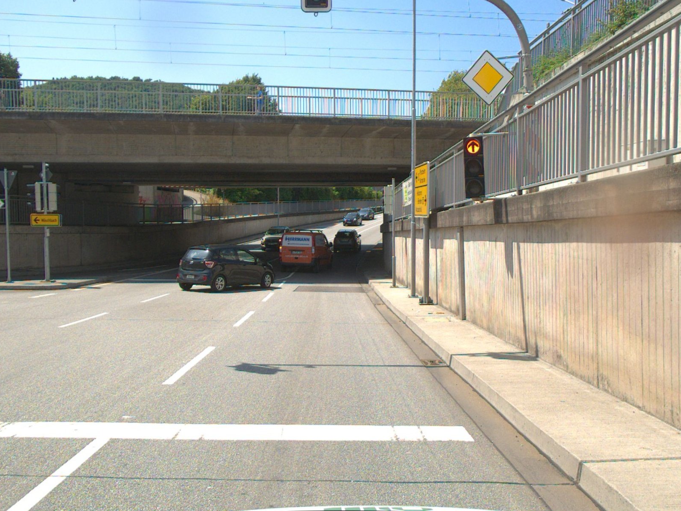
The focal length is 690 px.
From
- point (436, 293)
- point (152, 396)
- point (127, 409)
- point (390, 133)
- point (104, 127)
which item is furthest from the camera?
point (390, 133)

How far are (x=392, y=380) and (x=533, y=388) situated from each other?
1.79 metres

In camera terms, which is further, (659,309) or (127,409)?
(127,409)

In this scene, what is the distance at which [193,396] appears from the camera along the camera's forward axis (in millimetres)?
7138

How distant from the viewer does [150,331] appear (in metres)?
12.5

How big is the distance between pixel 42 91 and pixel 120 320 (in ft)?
64.8

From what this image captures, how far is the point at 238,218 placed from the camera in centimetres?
6302

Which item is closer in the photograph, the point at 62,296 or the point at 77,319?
the point at 77,319

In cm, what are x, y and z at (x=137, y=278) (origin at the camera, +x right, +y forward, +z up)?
(-847, 2862, -91)

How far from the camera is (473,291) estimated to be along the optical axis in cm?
1299

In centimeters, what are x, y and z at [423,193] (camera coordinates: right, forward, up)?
(203, 1672, 145)

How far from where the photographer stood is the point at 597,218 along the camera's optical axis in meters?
6.95

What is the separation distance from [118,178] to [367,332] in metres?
31.1

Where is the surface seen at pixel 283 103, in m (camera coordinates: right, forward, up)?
(-2.67, 32.16, 6.79)

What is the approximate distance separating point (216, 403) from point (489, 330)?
6.30m

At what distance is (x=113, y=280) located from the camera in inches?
1075

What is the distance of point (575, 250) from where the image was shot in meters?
7.64

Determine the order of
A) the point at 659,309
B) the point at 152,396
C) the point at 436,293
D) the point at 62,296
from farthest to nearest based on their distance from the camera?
the point at 62,296, the point at 436,293, the point at 152,396, the point at 659,309

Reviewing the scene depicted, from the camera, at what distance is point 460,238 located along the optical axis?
13.5 meters

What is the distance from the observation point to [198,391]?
289 inches

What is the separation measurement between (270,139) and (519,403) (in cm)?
2634

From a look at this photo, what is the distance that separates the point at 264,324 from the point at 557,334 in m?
6.95

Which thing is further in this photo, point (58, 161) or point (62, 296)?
point (58, 161)
